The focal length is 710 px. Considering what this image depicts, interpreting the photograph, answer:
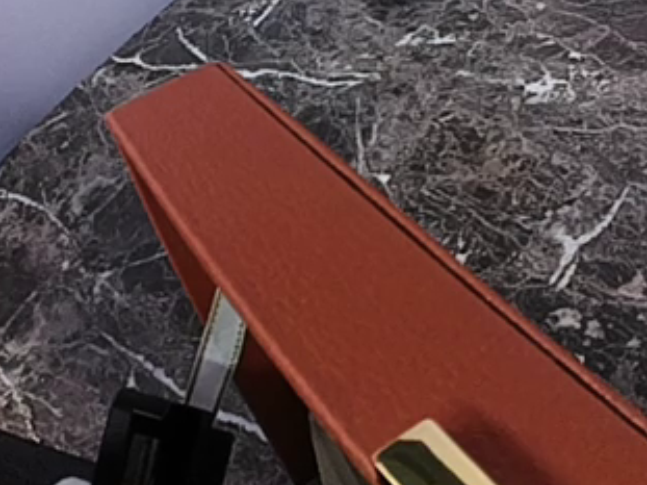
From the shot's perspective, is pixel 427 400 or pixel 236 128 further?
pixel 236 128

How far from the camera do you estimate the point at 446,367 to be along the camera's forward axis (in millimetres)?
97

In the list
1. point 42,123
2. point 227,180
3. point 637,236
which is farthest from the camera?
point 42,123

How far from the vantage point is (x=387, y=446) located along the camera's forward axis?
8.7cm

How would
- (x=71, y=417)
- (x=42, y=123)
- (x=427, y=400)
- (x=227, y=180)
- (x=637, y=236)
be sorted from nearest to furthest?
(x=427, y=400) → (x=227, y=180) → (x=637, y=236) → (x=71, y=417) → (x=42, y=123)

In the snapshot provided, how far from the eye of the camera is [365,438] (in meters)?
0.090

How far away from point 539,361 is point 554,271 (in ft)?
0.841

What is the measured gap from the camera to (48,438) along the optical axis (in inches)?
15.51

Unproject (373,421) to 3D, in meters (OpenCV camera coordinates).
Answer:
(0.006, 0.024, 0.092)

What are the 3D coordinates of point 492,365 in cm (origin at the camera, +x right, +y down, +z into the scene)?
(2.3, 1.7, 9.5)

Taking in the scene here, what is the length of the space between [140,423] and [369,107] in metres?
0.332

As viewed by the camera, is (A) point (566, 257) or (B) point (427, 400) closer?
(B) point (427, 400)

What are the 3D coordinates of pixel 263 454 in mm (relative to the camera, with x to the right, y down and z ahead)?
(-31, 103, 339)

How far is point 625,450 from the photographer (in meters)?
0.081

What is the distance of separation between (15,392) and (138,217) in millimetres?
144

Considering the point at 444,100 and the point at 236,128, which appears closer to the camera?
the point at 236,128

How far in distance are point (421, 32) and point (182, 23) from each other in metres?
0.244

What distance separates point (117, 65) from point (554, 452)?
0.605 meters

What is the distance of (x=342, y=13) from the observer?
536 mm

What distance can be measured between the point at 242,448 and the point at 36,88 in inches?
18.15

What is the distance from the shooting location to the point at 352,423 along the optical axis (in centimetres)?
9.2

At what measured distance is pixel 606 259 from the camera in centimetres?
32.9

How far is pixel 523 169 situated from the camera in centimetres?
38.1
